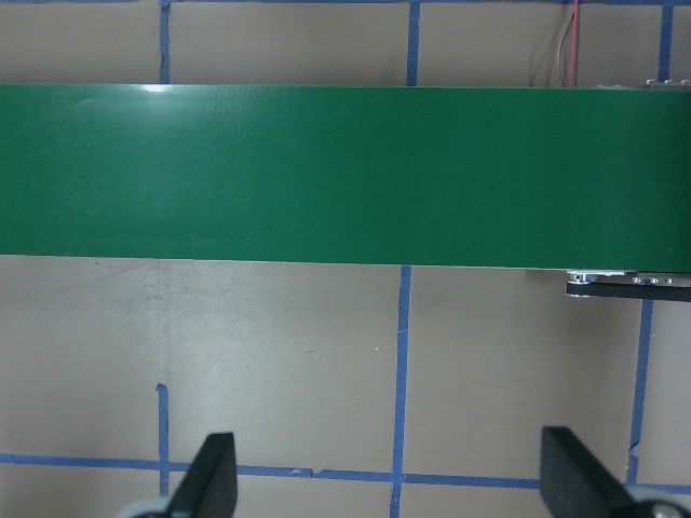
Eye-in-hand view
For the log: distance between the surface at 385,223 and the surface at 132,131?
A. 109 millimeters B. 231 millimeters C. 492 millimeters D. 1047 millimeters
B.
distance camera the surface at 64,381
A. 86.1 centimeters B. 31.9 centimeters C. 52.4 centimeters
C.
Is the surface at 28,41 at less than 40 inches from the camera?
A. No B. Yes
B.
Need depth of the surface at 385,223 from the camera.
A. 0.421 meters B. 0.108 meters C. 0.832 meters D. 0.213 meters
A.
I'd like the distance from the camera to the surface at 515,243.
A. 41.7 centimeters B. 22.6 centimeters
A.
